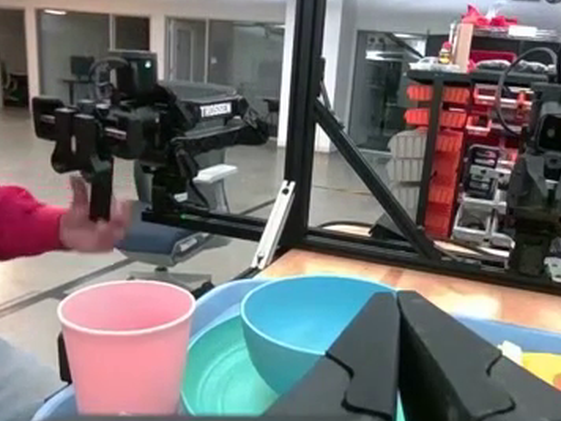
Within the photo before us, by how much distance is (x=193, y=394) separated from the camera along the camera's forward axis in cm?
38.1

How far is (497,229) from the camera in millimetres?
2179

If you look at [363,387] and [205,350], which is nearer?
[363,387]

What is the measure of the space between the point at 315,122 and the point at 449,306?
0.329 meters

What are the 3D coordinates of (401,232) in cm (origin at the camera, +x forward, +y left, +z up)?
(75.3, -18.2, -3.3)

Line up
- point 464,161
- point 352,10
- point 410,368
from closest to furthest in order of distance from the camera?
point 410,368
point 464,161
point 352,10

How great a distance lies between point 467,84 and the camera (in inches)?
90.95

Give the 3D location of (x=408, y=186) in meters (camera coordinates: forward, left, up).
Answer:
(2.511, -0.645, 0.118)

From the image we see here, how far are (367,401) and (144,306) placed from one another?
32.9 centimetres

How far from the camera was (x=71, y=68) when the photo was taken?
16.894 feet

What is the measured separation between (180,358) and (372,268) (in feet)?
1.456

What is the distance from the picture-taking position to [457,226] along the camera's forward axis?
2275 mm

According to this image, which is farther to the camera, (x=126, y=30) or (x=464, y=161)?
(x=126, y=30)

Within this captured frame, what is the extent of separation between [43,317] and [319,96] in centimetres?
190.0

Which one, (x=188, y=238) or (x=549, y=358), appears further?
(x=188, y=238)

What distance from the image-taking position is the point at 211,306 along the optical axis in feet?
1.806

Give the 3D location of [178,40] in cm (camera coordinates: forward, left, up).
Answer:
(497.4, 93.5, 159.5)

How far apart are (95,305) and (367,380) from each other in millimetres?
318

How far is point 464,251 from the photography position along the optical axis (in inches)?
30.09

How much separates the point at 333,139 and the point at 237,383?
1.428 feet

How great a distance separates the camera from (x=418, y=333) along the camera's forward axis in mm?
82

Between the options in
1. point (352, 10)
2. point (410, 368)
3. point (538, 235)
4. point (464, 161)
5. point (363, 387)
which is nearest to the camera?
point (363, 387)

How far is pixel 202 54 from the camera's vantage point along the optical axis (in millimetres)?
4947
